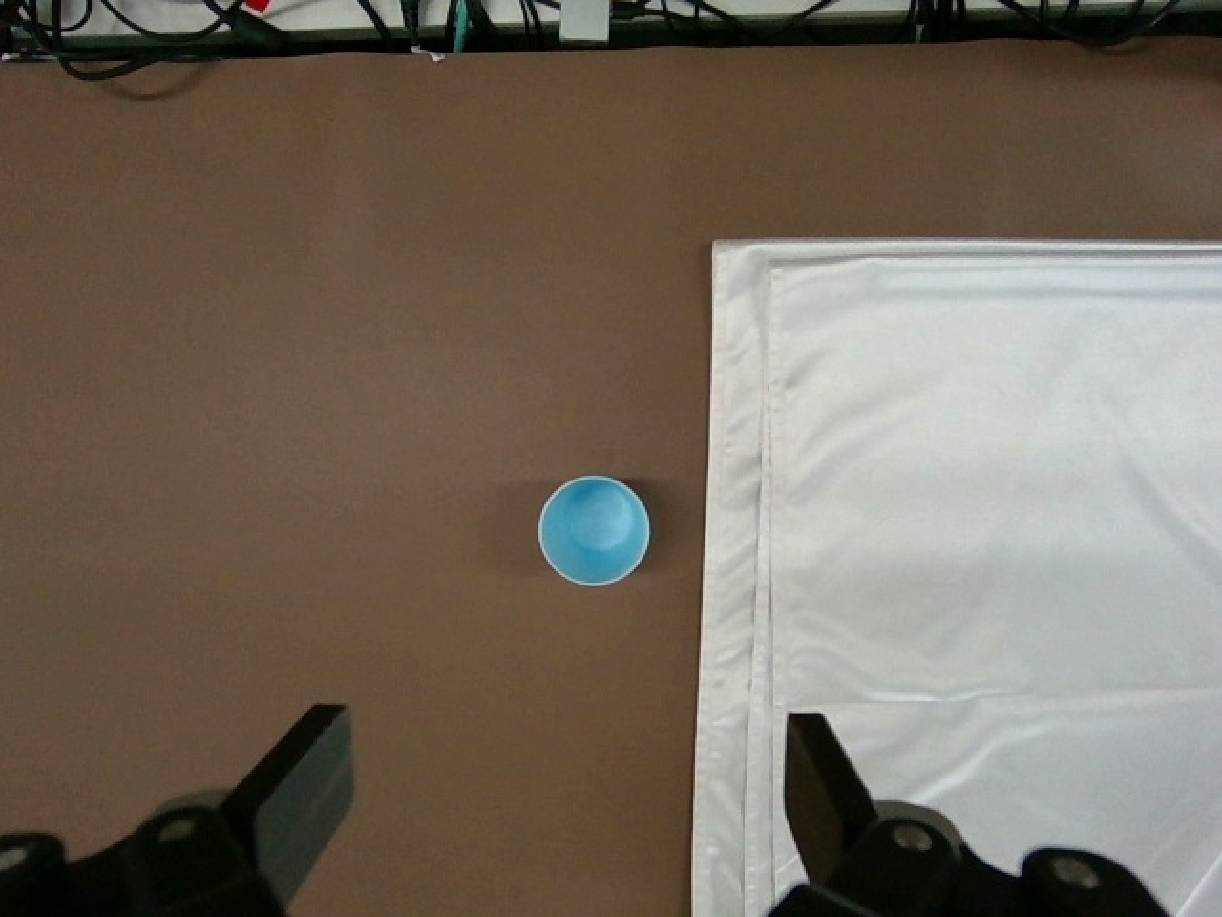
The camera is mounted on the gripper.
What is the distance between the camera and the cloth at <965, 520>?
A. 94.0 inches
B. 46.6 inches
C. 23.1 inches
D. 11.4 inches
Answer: C
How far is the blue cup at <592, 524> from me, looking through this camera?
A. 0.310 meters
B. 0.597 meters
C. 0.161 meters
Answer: B
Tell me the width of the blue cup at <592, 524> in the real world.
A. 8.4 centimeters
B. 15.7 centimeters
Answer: A
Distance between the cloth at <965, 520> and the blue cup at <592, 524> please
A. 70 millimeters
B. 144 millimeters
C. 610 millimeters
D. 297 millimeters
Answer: D
